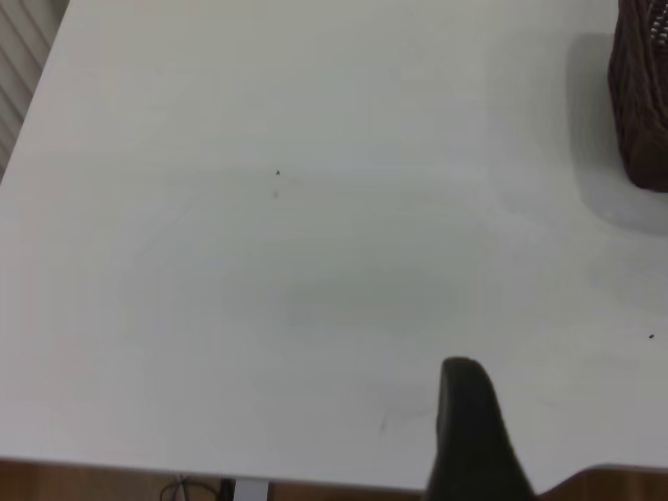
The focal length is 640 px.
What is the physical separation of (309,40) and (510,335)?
30.8 centimetres

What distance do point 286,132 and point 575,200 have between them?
0.232 m

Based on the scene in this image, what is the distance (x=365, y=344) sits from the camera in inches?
17.20

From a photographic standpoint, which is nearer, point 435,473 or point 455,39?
point 435,473

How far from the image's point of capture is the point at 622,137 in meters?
0.502

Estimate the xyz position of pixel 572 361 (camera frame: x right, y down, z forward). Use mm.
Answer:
(155, 70, 432)

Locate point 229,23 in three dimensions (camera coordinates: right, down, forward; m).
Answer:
(-0.099, -0.208, 0.569)

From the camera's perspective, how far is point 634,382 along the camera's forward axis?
16.76 inches

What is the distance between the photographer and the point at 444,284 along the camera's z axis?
0.458m

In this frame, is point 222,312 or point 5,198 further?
point 5,198

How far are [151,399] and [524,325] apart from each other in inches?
10.06

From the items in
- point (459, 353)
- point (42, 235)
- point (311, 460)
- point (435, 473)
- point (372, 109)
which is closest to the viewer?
point (435, 473)

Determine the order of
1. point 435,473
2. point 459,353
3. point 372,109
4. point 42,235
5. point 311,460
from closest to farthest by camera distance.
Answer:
point 435,473
point 311,460
point 459,353
point 42,235
point 372,109

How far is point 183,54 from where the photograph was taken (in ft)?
1.815

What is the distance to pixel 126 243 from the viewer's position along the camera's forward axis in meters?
0.471

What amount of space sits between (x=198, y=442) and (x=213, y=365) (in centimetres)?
5.0

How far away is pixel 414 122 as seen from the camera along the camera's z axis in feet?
1.713

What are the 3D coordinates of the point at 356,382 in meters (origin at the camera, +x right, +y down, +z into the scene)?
(0.010, 0.083, 0.425)

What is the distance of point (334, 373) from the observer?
0.428 meters

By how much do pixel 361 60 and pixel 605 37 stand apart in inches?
8.47

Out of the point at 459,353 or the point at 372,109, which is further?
the point at 372,109

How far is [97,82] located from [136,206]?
12.9cm

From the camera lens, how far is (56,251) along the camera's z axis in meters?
0.468
